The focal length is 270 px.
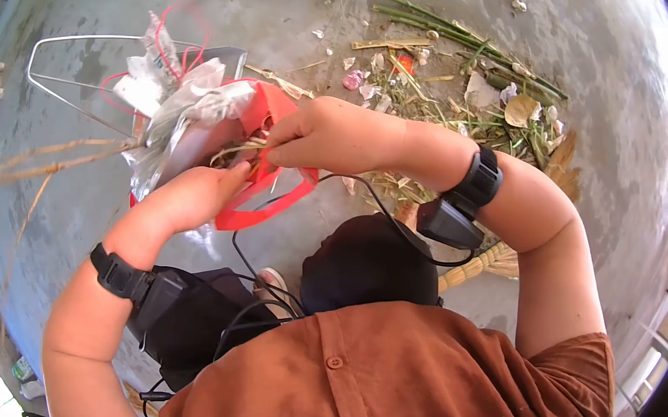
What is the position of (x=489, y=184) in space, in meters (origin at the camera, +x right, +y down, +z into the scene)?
(0.136, -0.017, 0.201)

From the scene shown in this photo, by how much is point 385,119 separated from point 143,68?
1.024ft

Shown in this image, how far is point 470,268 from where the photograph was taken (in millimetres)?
673

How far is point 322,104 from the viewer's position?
214 millimetres

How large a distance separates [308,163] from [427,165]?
102 millimetres

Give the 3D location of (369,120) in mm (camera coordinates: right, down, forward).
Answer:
(31, -72, 208)

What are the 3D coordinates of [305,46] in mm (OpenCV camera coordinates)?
(-69, -439, 616)

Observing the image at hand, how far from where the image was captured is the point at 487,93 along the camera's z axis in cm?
60.6

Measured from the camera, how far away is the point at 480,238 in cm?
22.6

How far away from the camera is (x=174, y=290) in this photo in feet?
0.69

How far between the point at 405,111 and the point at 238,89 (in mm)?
484

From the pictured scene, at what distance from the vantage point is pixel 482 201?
21.1 cm

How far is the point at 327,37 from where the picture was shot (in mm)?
610

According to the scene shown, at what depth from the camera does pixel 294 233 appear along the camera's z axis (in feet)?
2.40

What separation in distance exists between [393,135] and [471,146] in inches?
2.93

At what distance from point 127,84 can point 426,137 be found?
0.991 ft

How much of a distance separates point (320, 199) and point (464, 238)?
20.10 inches

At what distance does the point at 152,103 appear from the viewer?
0.770 ft
